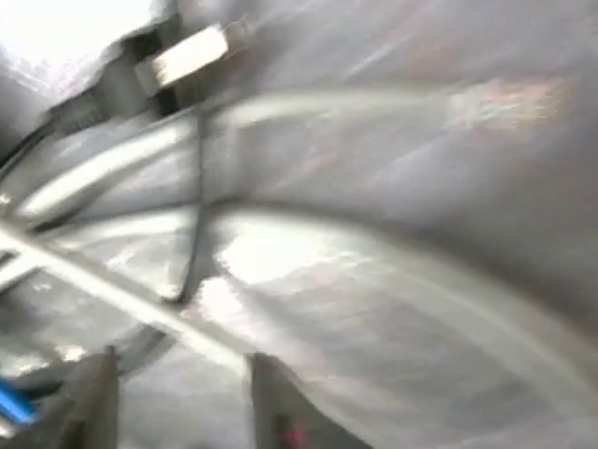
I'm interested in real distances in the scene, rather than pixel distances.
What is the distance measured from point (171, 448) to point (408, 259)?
0.10m

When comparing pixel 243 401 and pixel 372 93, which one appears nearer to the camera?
pixel 372 93

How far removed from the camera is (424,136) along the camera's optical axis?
17.8cm

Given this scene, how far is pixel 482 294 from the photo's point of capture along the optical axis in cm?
18.9

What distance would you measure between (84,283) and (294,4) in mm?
93

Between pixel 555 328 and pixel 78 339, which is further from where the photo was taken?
pixel 78 339

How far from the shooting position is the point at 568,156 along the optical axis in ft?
0.57

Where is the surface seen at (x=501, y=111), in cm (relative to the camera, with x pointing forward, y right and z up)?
(17.3, 4.6, 2.6)

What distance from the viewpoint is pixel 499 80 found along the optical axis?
0.17 metres

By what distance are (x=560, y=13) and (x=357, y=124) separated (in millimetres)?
49

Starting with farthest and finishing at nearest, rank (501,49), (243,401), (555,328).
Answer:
(243,401) → (555,328) → (501,49)

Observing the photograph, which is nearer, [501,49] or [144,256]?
[501,49]

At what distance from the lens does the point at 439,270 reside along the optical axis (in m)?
0.19

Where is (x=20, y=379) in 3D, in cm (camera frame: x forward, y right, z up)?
(22.8, -9.4, -5.3)

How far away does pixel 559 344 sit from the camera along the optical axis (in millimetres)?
190

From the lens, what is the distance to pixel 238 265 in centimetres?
19.9

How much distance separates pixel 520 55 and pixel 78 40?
0.355 ft

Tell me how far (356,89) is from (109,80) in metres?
0.06

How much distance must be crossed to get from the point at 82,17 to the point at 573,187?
12.8 cm

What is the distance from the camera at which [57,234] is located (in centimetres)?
20.6

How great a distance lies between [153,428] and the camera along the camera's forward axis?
0.22 m

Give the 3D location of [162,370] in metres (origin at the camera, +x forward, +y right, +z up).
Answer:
(0.216, -0.043, -0.046)

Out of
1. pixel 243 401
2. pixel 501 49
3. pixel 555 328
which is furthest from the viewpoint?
pixel 243 401
